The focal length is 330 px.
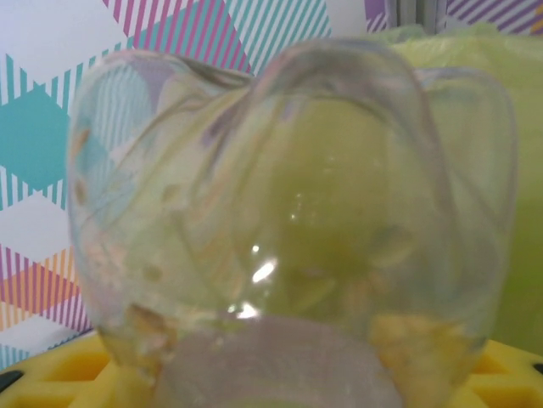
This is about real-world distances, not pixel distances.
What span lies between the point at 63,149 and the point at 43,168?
3.2 cm

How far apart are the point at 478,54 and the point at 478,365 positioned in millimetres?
203

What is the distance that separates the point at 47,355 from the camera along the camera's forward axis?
0.069 m

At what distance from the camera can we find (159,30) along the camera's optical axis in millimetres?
284

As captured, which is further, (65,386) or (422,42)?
(422,42)

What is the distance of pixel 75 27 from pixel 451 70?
0.927ft

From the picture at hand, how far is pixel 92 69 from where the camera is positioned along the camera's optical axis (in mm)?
284

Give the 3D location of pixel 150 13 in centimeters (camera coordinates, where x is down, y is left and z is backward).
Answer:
(-15.9, 9.7, -27.4)

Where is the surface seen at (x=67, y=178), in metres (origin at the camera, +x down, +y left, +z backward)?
(-0.028, 0.212, -0.351)

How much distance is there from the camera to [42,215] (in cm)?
37.7

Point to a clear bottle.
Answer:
(288, 213)

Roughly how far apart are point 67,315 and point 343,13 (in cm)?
56.3

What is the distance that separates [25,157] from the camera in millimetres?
324

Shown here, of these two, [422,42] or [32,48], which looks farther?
[32,48]

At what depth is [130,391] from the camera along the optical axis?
0.198ft

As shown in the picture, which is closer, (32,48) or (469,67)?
(469,67)

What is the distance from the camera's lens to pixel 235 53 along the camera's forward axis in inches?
12.53

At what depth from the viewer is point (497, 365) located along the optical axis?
61 millimetres
